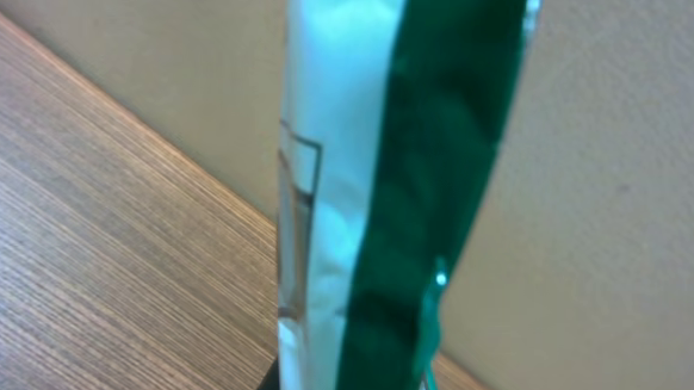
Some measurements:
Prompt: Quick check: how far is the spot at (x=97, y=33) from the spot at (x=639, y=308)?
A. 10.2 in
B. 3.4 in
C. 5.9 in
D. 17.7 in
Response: D. 17.7 in

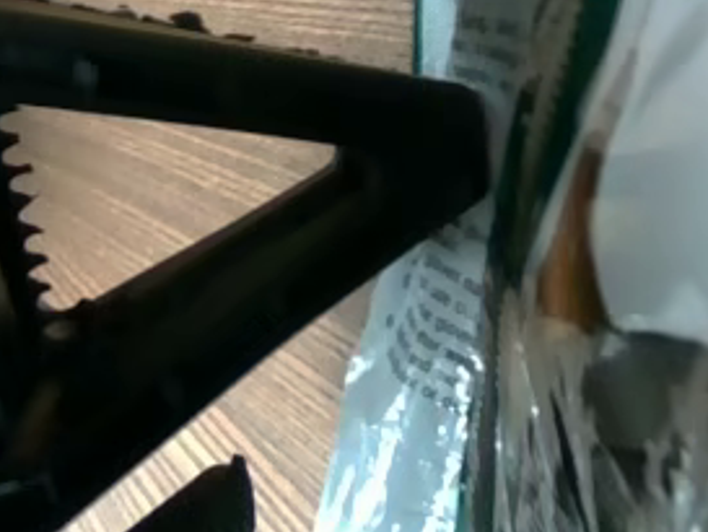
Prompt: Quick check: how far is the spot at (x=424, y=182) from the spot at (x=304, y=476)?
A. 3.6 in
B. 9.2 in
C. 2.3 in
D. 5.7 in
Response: A. 3.6 in

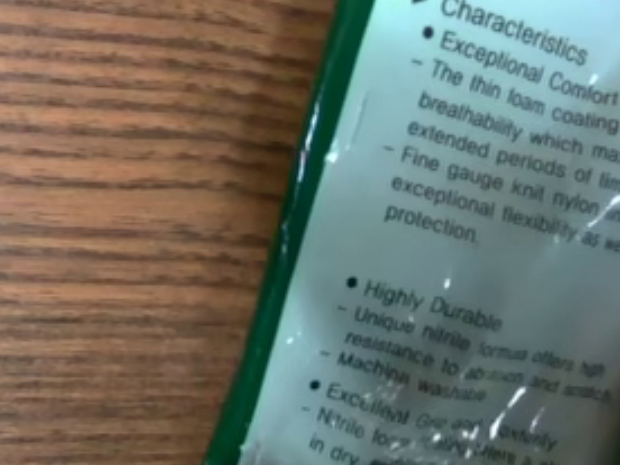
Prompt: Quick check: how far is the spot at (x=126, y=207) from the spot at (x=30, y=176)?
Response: 0.5 in.

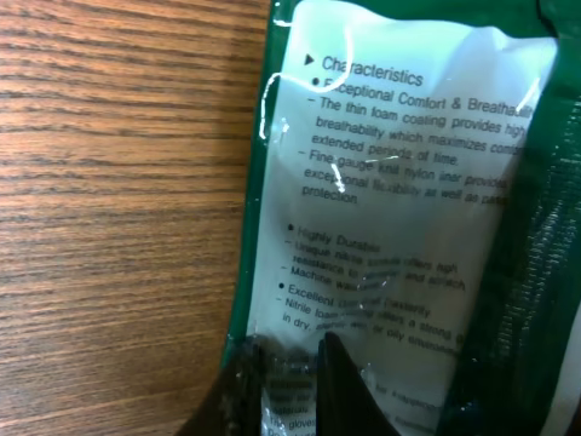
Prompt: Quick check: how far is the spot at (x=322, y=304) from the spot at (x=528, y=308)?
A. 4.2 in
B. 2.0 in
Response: B. 2.0 in

